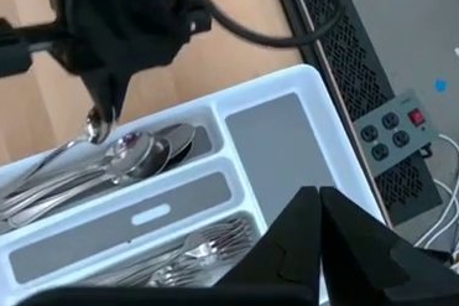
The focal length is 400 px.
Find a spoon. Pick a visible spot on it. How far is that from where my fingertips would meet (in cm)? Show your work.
Where the fingertips would meet: at (316, 204), depth ≈ 10.9 cm
Spoon: at (20, 201), depth ≈ 40.5 cm
Forward = object depth - fingertip depth = 40.5 - 10.9 = 29.6 cm
Right of the fingertips ≈ -27.2 cm
Down from the fingertips ≈ 4.8 cm
Distance = sqrt(forward^2 + right^2 + down^2) = sqrt(29.6^2 + (-27.2)^2 + 4.8^2) = 40.5 cm
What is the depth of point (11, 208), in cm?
40.2
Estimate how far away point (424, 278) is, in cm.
6.2
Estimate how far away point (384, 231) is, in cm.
8.1
